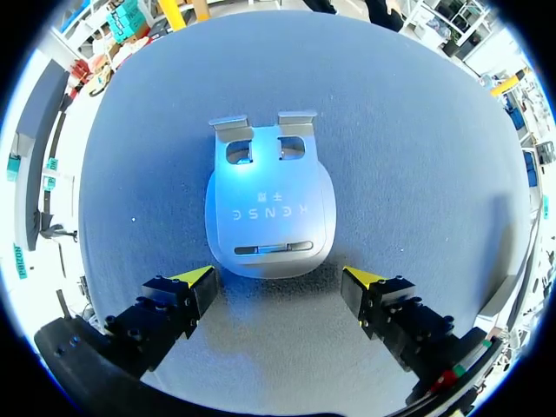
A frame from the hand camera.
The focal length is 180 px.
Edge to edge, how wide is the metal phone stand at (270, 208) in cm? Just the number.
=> 8.3
